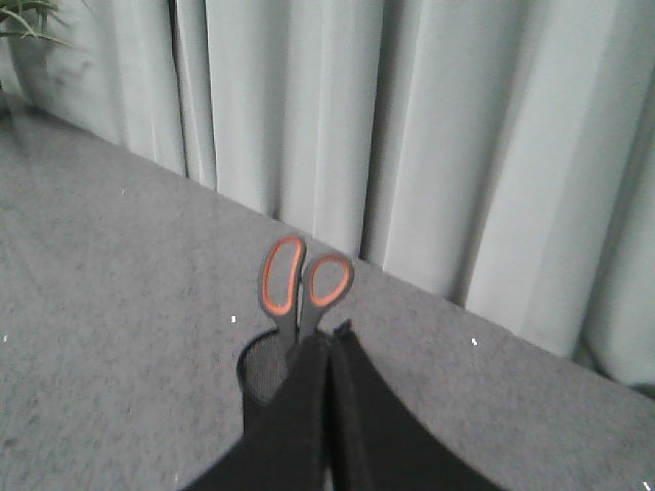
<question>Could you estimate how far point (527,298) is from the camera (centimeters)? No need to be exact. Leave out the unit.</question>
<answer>55</answer>
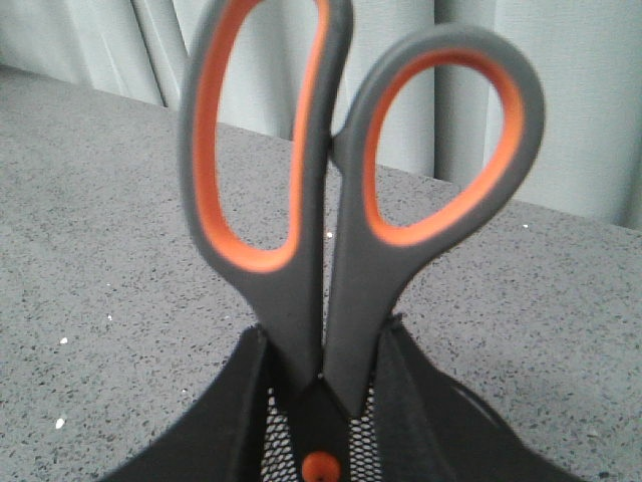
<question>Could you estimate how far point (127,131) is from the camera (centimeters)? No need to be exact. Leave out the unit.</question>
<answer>53</answer>
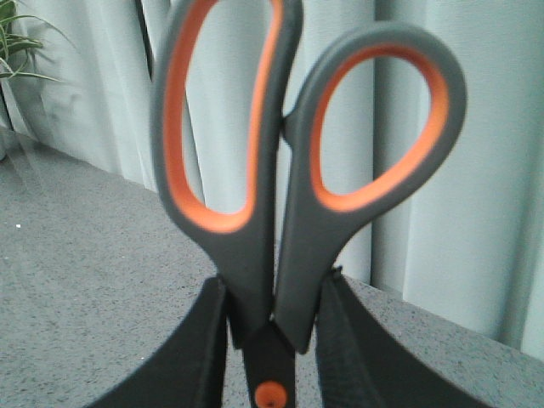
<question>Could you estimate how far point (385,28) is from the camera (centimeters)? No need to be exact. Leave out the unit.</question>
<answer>11</answer>
